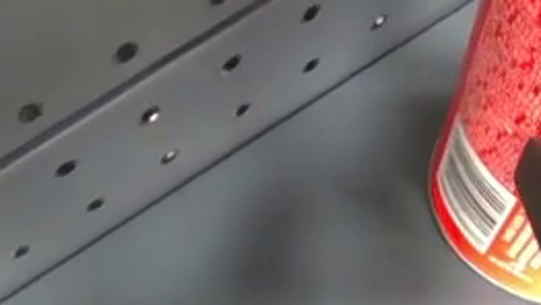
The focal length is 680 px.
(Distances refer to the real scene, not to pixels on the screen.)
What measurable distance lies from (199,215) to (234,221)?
1.0 centimetres

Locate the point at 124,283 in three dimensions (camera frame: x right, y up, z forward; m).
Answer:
(-0.041, -0.037, 0.185)

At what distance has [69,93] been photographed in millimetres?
144

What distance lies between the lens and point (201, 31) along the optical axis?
15.6cm

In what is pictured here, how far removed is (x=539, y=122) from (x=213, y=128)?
0.083m

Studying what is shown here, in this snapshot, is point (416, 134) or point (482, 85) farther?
point (416, 134)

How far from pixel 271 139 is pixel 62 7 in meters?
0.090

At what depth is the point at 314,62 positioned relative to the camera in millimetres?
196

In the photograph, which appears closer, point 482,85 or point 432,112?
point 482,85

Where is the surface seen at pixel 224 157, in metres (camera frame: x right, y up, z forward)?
(-0.014, -0.002, 0.202)

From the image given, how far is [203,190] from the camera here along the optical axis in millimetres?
198

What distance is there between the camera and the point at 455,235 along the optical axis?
18.3cm

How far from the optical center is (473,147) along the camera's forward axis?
0.166 m

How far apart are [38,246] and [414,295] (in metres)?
0.101

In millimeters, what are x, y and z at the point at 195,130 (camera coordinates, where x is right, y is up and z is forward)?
(-21, 6, 183)

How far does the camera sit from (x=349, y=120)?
0.206m

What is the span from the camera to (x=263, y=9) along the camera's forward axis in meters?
0.163

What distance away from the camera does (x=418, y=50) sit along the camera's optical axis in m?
0.216

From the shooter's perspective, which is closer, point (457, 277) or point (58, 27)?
point (58, 27)

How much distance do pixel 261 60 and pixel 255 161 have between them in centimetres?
3.5

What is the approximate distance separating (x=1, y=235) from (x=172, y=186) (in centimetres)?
5.3
